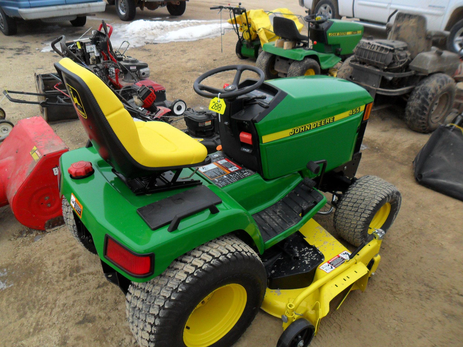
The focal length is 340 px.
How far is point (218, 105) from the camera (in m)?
2.15
